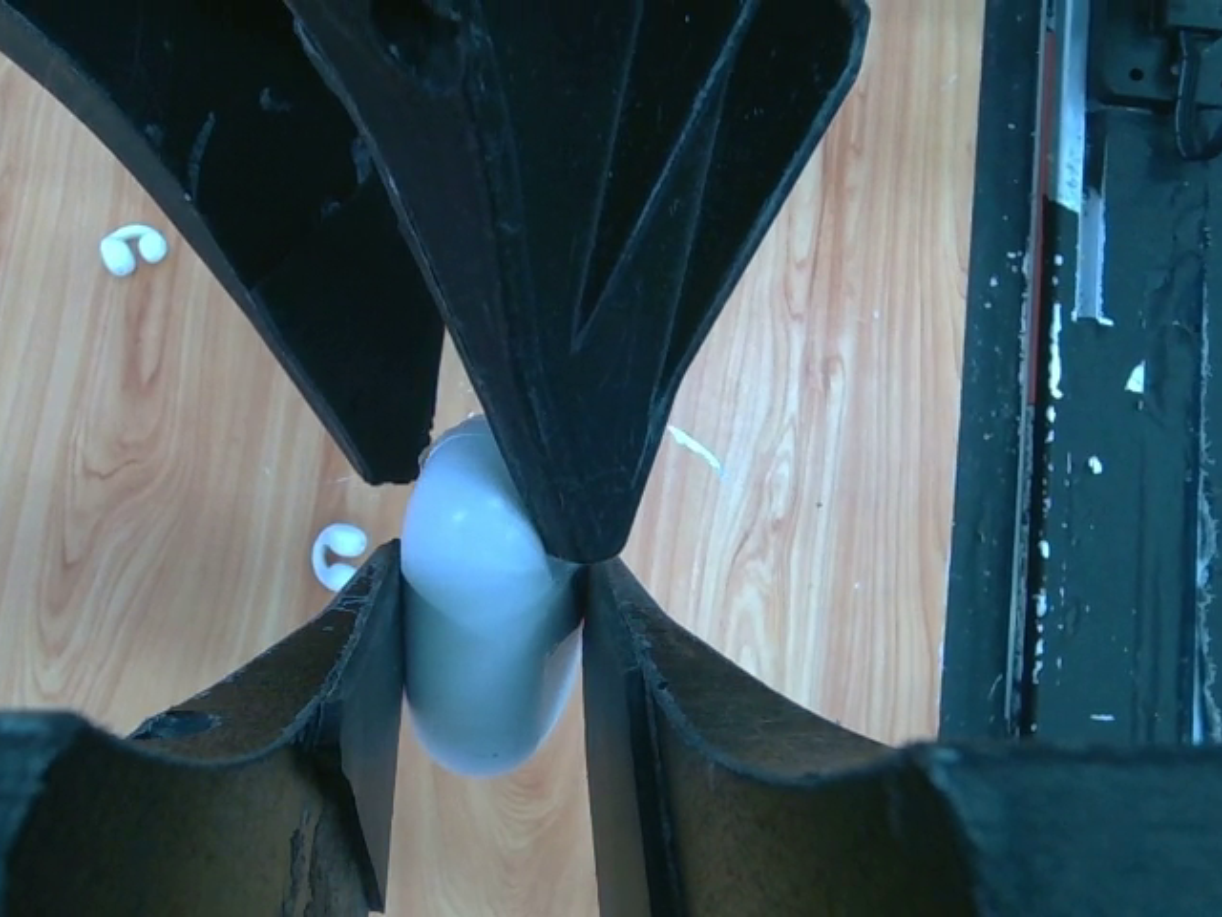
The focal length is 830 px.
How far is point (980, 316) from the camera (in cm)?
36.4
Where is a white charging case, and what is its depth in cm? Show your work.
Pixel: (485, 669)
Opposite edges: (405, 598), (575, 590)
Apparent size = sqrt((575 - 405)^2 + (598 - 590)^2) = 170 px
True size: about 2.6 cm
Distance = focal length * true size / apparent size = 830 * 2.6 / 170 = 12.7 cm
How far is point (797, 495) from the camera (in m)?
0.354
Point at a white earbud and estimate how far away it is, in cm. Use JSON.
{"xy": [340, 545], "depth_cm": 34.6}
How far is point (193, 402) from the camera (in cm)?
36.6
